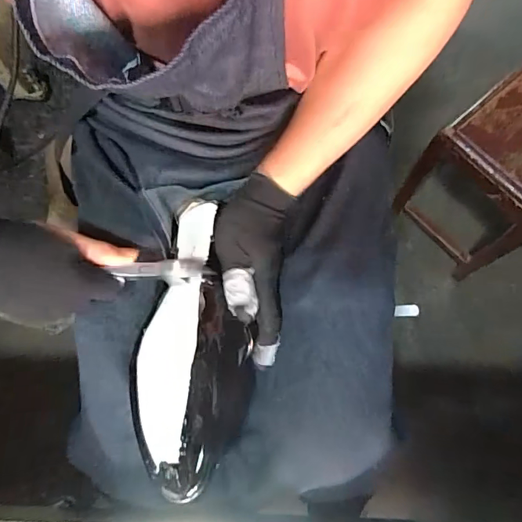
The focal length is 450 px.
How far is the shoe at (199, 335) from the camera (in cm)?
40.4
